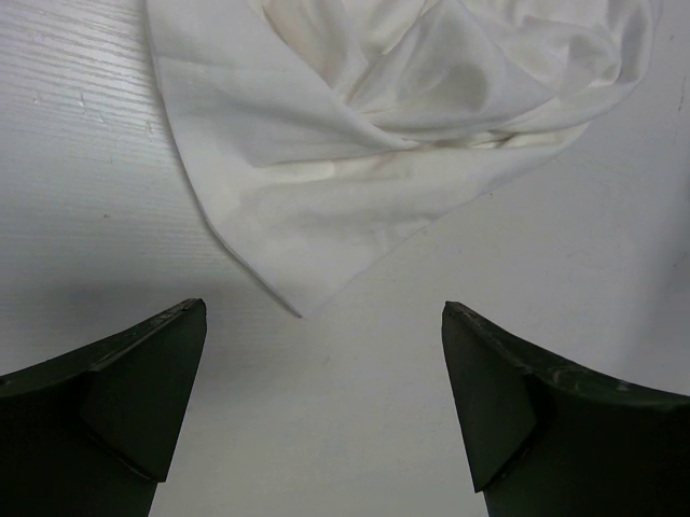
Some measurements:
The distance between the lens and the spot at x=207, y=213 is 24.4 cm.
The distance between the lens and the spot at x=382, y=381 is 33.8 cm.
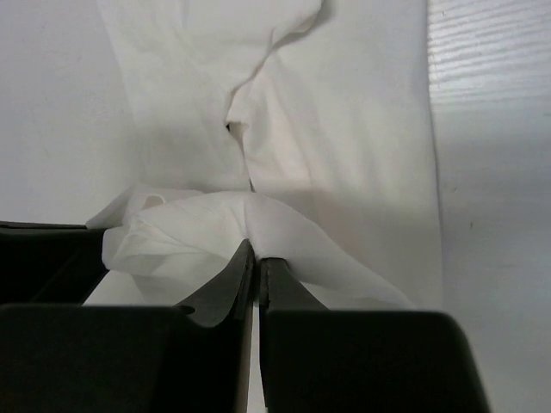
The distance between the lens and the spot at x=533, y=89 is 16.9 cm.
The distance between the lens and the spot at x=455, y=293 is 21.1 cm.
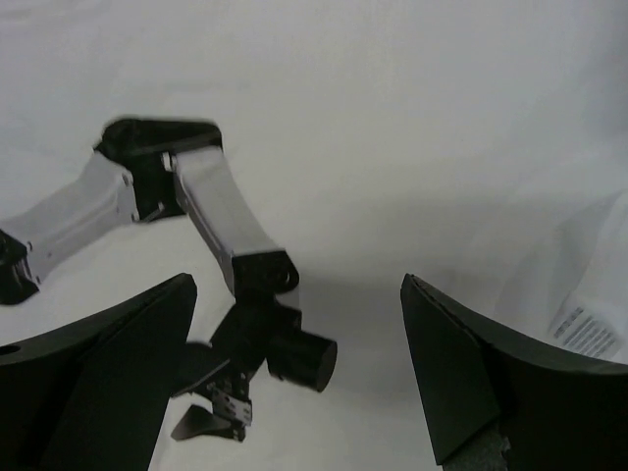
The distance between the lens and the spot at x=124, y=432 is 9.5 cm.
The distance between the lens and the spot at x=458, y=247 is 20.4 cm.
